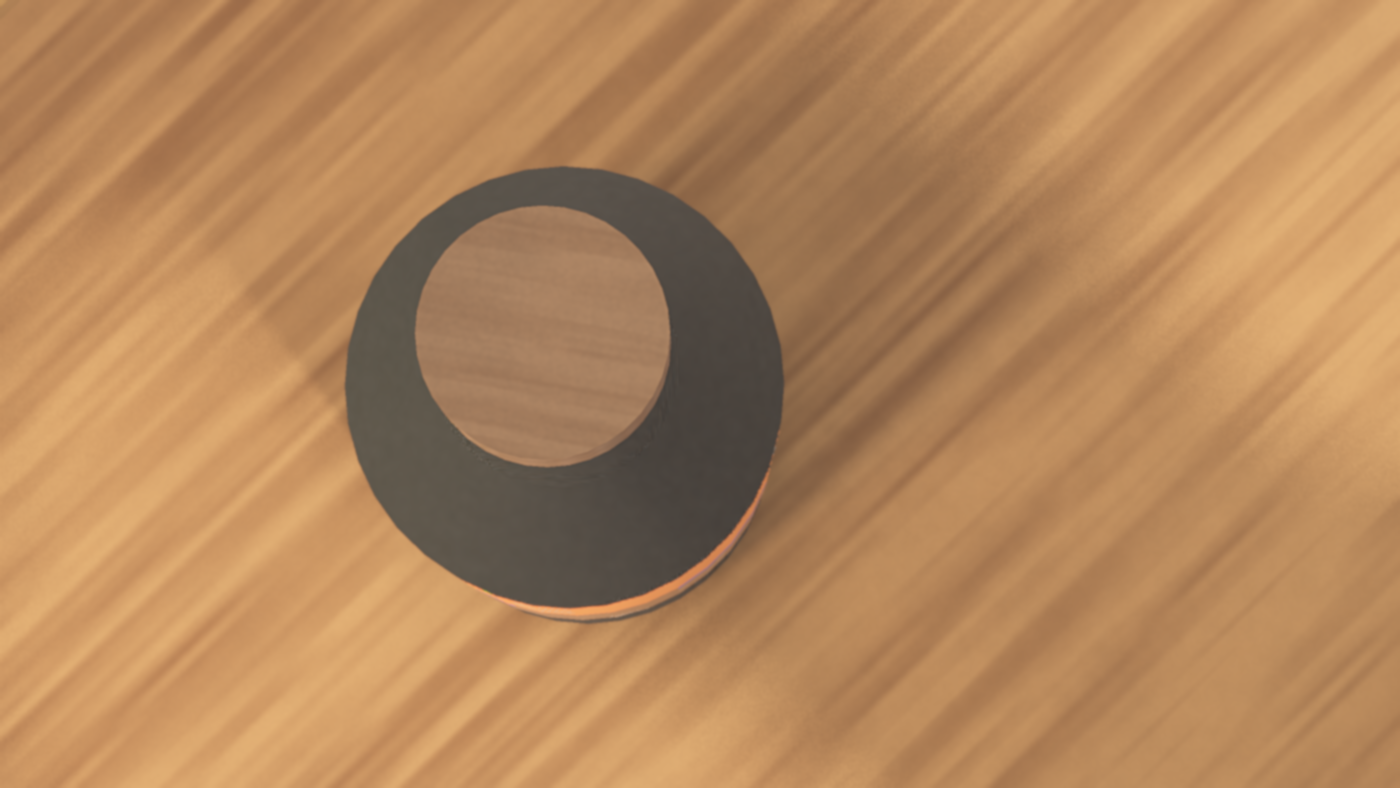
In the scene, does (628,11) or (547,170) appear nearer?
(547,170)

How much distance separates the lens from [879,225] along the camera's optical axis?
823 mm

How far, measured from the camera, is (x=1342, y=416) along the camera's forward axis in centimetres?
82.1

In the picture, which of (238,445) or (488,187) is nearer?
(488,187)

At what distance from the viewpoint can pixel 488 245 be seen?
1.938 feet

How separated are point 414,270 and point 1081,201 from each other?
186 mm

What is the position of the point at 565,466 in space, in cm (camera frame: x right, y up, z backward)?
(-1.7, -0.9, -61.5)

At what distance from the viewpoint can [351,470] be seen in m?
0.820

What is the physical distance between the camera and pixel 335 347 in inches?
32.35

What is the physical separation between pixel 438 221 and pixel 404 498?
38 millimetres

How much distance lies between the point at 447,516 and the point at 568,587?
21mm

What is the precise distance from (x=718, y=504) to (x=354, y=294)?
164 millimetres

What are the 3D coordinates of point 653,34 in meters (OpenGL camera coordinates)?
(-0.008, 0.059, -0.825)

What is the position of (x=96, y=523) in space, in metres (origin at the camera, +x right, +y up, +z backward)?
(-0.099, -0.021, -0.820)

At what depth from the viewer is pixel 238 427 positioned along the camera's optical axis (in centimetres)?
82.1

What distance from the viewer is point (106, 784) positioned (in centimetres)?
81.7

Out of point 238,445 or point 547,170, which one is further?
point 238,445

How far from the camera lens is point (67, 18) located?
0.825m

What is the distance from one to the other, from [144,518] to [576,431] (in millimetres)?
243

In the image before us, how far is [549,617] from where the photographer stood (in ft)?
2.595
